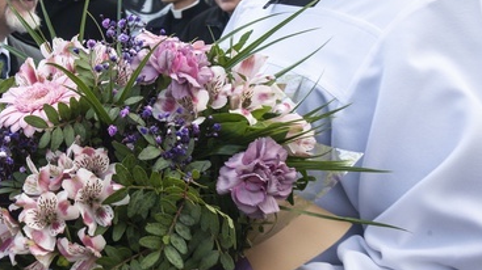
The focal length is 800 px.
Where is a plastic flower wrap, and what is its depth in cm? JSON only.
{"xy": [129, 167], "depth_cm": 78.7}
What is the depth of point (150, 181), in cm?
77.8
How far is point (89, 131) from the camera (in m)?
0.819
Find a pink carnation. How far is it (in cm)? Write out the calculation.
Position in the image: (258, 178)
Endpoints: (237, 206), (280, 146)
Size in the image = √((280 − 237)² + (206 − 146)²) = 74 px
True size ≈ 7.3 cm
Distance from the camera = focal length × true size / size in the image = 800 × 7.3 / 74 = 78.9 cm
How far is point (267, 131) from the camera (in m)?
0.808
